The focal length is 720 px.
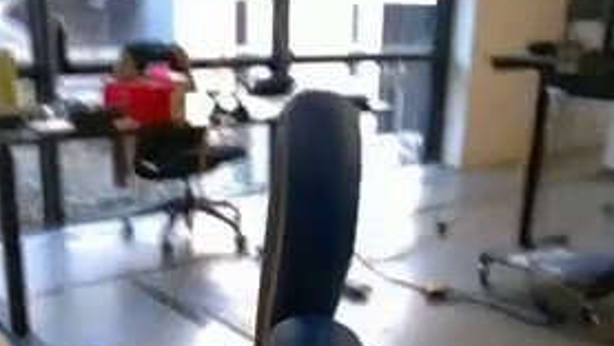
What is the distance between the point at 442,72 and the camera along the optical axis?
5212 millimetres

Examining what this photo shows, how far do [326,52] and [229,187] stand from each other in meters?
1.051

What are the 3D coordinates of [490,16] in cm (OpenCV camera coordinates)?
(117.5, -99.8, 506.4)

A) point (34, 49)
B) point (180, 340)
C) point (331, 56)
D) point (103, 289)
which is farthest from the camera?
point (331, 56)

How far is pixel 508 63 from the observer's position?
3245 millimetres

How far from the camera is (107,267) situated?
3232 millimetres

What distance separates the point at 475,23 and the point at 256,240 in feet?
7.373

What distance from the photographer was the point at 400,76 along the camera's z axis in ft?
16.388

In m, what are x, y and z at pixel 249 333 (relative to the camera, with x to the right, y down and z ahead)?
(-0.216, 0.597, 2.640)

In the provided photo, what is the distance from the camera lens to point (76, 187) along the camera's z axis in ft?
12.038

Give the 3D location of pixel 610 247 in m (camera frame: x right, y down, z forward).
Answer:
(1.439, 0.369, 3.638)

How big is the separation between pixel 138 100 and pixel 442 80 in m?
3.198

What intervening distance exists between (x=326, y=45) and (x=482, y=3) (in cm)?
112.5

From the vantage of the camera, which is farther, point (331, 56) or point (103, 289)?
point (331, 56)

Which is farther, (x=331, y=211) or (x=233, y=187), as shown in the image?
(x=233, y=187)

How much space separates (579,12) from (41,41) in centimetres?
240.8

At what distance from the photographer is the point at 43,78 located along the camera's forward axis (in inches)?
137.22

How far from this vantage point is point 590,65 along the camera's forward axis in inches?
117.40

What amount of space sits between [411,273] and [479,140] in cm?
213.4

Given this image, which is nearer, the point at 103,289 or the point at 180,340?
the point at 180,340

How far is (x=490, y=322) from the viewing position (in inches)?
116.13

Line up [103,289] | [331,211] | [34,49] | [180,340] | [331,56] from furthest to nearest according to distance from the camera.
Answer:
1. [331,56]
2. [34,49]
3. [103,289]
4. [180,340]
5. [331,211]

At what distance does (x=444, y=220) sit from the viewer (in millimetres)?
4379
